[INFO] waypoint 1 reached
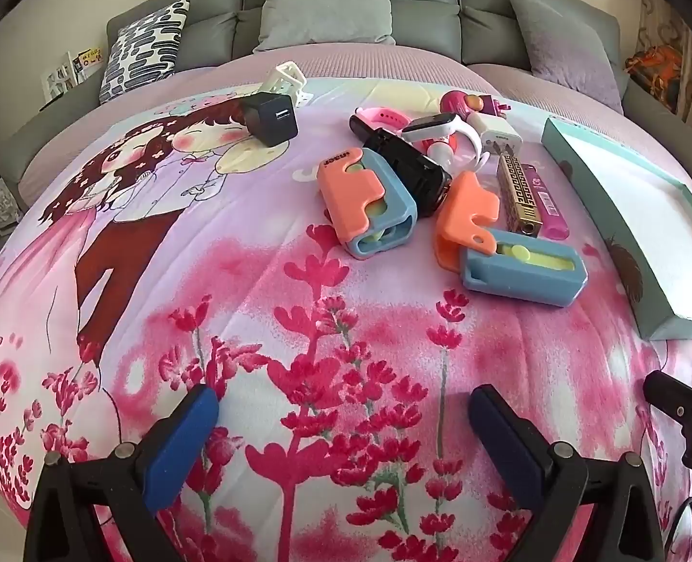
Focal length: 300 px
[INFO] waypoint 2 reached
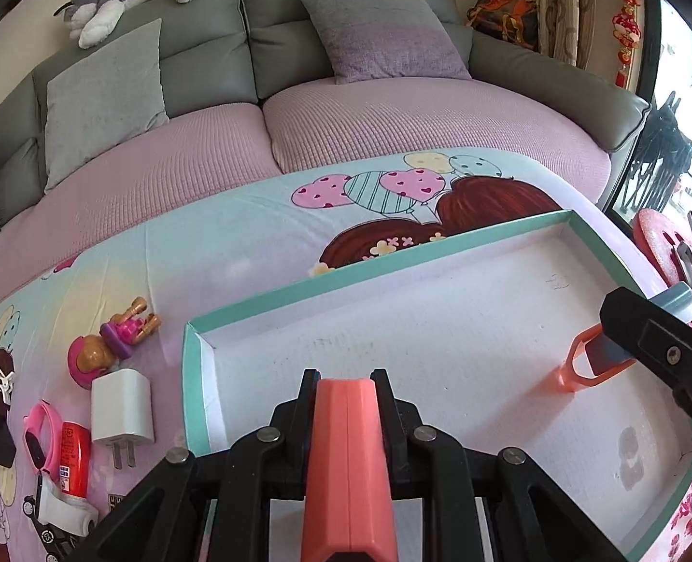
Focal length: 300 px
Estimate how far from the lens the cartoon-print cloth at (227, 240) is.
23.0 cm
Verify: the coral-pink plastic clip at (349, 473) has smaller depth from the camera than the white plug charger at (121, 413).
Yes
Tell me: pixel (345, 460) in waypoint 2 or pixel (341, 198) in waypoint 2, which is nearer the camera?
Pixel (345, 460) in waypoint 2
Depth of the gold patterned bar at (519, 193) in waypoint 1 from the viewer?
15.7 cm
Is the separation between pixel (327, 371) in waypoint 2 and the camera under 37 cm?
Yes
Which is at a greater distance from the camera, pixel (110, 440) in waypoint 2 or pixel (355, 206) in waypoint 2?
Pixel (355, 206) in waypoint 2
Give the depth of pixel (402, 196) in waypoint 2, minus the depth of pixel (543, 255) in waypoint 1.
12.4 cm
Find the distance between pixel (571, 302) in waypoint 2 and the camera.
16.7 cm
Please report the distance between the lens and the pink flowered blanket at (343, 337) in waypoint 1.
11.9 cm
